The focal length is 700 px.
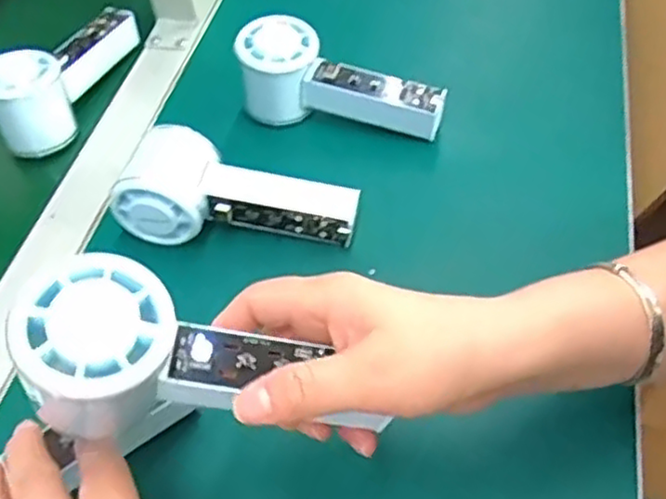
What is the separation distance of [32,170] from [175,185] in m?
0.174

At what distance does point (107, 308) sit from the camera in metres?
0.265

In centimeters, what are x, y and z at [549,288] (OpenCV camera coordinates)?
(9.5, 1.7, 30.8)

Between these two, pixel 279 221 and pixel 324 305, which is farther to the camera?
pixel 279 221

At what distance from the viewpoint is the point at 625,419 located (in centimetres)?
35.0

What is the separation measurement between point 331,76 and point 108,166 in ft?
0.562

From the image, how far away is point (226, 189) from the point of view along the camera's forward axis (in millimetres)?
444

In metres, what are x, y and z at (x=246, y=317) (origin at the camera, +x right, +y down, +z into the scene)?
(-0.037, 0.030, 0.306)

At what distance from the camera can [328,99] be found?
50.0 cm

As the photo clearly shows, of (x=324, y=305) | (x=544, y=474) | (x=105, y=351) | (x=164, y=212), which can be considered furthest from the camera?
(x=164, y=212)

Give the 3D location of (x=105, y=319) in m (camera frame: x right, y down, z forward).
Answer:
(-0.084, 0.026, 0.263)

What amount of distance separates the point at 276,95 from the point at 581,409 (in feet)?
0.973

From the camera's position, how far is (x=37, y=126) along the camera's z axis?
507 mm

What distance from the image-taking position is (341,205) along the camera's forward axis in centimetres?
44.0

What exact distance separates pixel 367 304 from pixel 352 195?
0.170 m

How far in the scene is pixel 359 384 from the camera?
0.261m

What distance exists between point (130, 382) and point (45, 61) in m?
0.336

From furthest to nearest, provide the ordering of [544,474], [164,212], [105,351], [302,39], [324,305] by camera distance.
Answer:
[302,39], [164,212], [544,474], [324,305], [105,351]

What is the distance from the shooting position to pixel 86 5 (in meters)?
0.932

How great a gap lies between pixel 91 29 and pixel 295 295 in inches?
14.90

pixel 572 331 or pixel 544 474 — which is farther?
pixel 544 474

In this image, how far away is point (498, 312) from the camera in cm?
28.9
